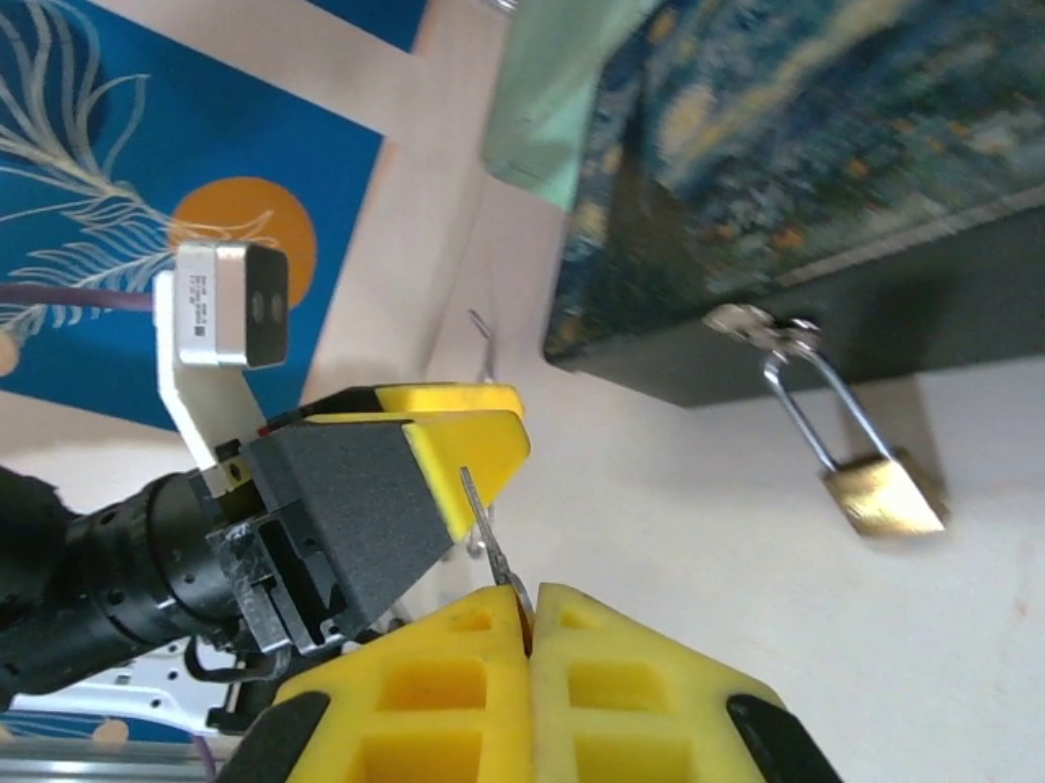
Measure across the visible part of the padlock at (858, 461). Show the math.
Real span ≈ 7.3 cm
Opposite edges: (771, 351), (916, 534)
Apparent span = sqrt((916 - 771)^2 + (534 - 351)^2) = 233 px
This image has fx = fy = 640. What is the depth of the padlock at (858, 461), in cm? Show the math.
Depth = focal length * real span / apparent span = 640 * 7.3 / 233 = 20.1 cm
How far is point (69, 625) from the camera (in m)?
0.213
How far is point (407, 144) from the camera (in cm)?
80.8
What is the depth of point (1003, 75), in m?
0.137
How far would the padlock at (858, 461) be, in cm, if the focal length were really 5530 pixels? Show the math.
Depth = focal length * real span / apparent span = 5530 * 7.3 / 233 = 173.3 cm
